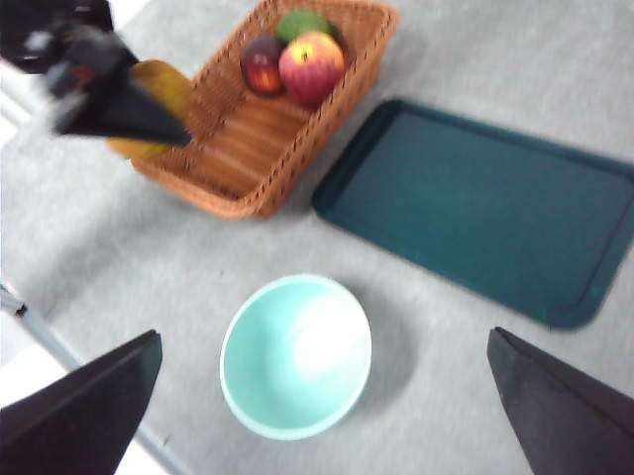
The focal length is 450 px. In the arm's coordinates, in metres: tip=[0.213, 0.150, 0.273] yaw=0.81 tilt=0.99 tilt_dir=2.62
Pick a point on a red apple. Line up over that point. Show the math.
Red apple: pixel (312, 64)
Going straight down, the gripper lands at: (440, 457)
Gap right in the image ≈ -0.070 m
Gap up in the image ≈ 0.348 m
Image right, in the arm's axes = (cos(yaw), sin(yaw)) = (cos(0.81), sin(0.81)) = (0.689, 0.724)
Image up, in the arm's axes = (-sin(yaw), cos(yaw)) = (-0.724, 0.689)
Move = gap right * image right + gap up * image up = -0.070 * (0.689, 0.724) + 0.348 * (-0.724, 0.689) = (-0.300, 0.189) m
Goal = tip + move = (0.213, 0.150) + (-0.300, 0.189) = (-0.087, 0.339) m
Distance to move = sqrt((-0.300)^2 + 0.189^2) = 0.355 m
Already lined up (within 0.02 m)? 0.355 >= 0.02, so no
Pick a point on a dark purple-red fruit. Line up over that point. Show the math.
Dark purple-red fruit: pixel (262, 62)
Going straight down, the gripper lands at: (440, 457)
Gap right in the image ≈ -0.133 m
Gap up in the image ≈ 0.387 m
Image right, in the arm's axes = (cos(yaw), sin(yaw)) = (cos(0.81), sin(0.81)) = (0.689, 0.724)
Image up, in the arm's axes = (-sin(yaw), cos(yaw)) = (-0.724, 0.689)
Move = gap right * image right + gap up * image up = -0.133 * (0.689, 0.724) + 0.387 * (-0.724, 0.689) = (-0.372, 0.170) m
Goal = tip + move = (0.213, 0.150) + (-0.372, 0.170) = (-0.159, 0.320) m
Distance to move = sqrt((-0.372)^2 + 0.170^2) = 0.409 m
Already lined up (within 0.02 m)? 0.409 >= 0.02, so no
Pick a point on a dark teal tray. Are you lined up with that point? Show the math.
Dark teal tray: pixel (486, 213)
Going straight down, the gripper lands at: (440, 457)
Gap right in the image ≈ 0.067 m
Gap up in the image ≈ 0.191 m
Image right, in the arm's axes = (cos(yaw), sin(yaw)) = (cos(0.81), sin(0.81)) = (0.689, 0.724)
Image up, in the arm's axes = (-sin(yaw), cos(yaw)) = (-0.724, 0.689)
Move = gap right * image right + gap up * image up = 0.067 * (0.689, 0.724) + 0.191 * (-0.724, 0.689) = (-0.092, 0.180) m
Goal = tip + move = (0.213, 0.150) + (-0.092, 0.180) = (0.121, 0.330) m
Distance to move = sqrt((-0.092)^2 + 0.180^2) = 0.202 m
Lined up (within 0.02 m)? 0.202 >= 0.02, so no
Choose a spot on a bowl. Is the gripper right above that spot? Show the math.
Bowl: pixel (295, 357)
Going straight down, the gripper lands at: (440, 457)
Gap right in the image ≈ -0.112 m
Gap up in the image ≈ 0.080 m
Image right, in the arm's axes = (cos(yaw), sin(yaw)) = (cos(0.81), sin(0.81)) = (0.689, 0.724)
Image up, in the arm's axes = (-sin(yaw), cos(yaw)) = (-0.724, 0.689)
Move = gap right * image right + gap up * image up = -0.112 * (0.689, 0.724) + 0.080 * (-0.724, 0.689) = (-0.135, -0.026) m
Goal = tip + move = (0.213, 0.150) + (-0.135, -0.026) = (0.078, 0.124) m
Distance to move = sqrt((-0.135)^2 + (-0.026)^2) = 0.137 m
Lined up (within 0.02 m)? 0.137 >= 0.02, so no
